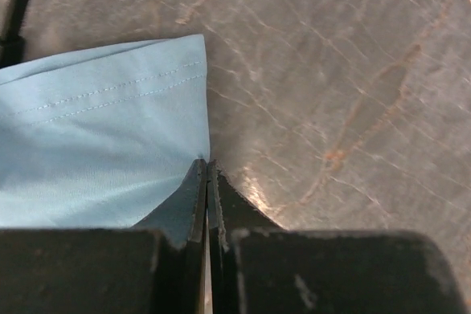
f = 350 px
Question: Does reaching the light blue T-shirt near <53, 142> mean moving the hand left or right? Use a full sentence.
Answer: Horizontally, the light blue T-shirt near <53, 142> is offset from the gripper to the left.

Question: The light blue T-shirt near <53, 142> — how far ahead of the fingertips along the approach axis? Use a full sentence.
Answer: Counting only the direction the gripper points, the light blue T-shirt near <53, 142> is ahead of the jaw tips by 1.5 cm.

